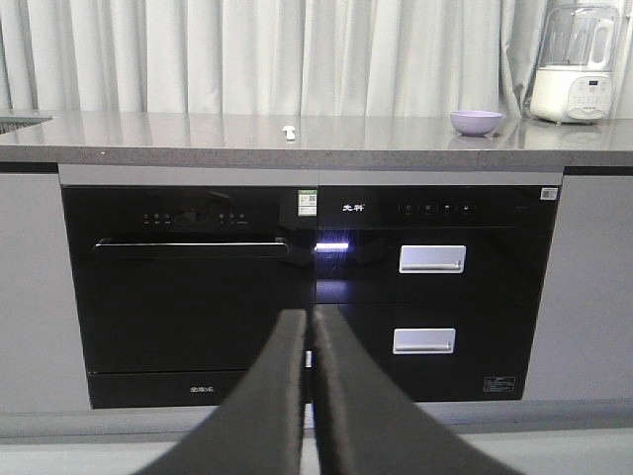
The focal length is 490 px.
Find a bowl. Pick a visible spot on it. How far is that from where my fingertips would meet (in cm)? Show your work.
Where the fingertips would meet: at (306, 340), depth ≈ 12.0 cm
Bowl: at (471, 123), depth ≈ 126.9 cm
Ahead = object depth - fingertip depth = 126.9 - 12.0 = 114.9 cm
Right of the fingertips ≈ 42.7 cm
Down from the fingertips ≈ -27.4 cm
Straight-line distance = √(ahead² + right² + down²) = √(114.9² + 42.7² + (-27.4)²) = 125.6 cm
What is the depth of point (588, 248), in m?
1.230
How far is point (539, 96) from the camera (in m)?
1.619
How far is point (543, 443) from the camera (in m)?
1.374
